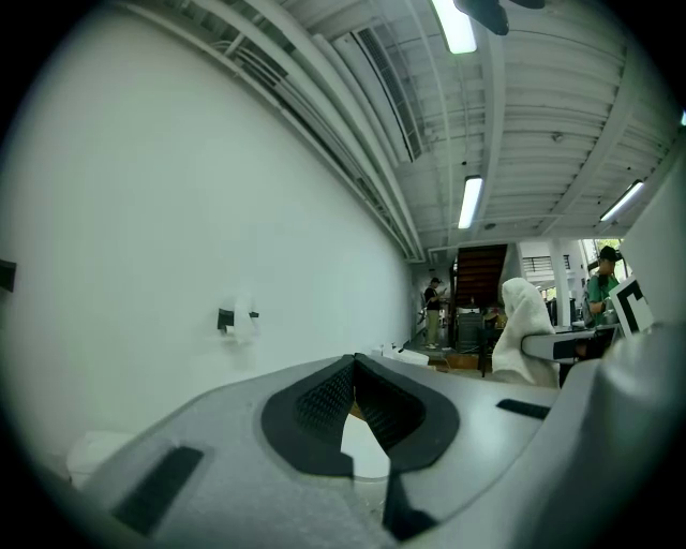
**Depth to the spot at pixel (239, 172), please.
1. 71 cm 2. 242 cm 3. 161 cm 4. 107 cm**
1

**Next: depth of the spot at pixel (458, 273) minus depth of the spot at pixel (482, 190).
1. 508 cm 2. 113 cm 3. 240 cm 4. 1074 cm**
3

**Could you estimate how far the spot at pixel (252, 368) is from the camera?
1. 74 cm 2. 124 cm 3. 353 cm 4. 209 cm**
1

